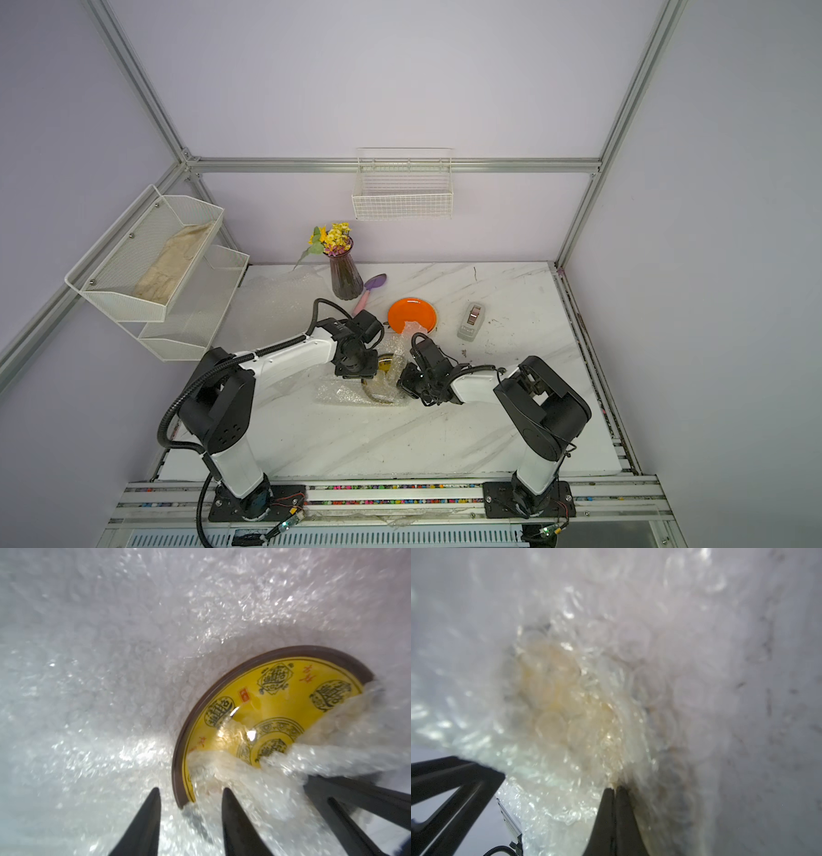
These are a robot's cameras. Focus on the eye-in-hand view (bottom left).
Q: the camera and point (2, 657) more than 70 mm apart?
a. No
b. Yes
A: b. Yes
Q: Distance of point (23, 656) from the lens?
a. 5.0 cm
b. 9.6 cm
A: b. 9.6 cm
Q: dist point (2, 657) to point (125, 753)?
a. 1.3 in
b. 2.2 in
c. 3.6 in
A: c. 3.6 in
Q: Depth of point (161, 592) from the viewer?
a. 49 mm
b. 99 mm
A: b. 99 mm
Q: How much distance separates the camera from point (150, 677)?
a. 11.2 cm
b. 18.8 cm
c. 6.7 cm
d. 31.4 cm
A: a. 11.2 cm
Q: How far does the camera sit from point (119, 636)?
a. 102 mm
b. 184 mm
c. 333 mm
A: a. 102 mm
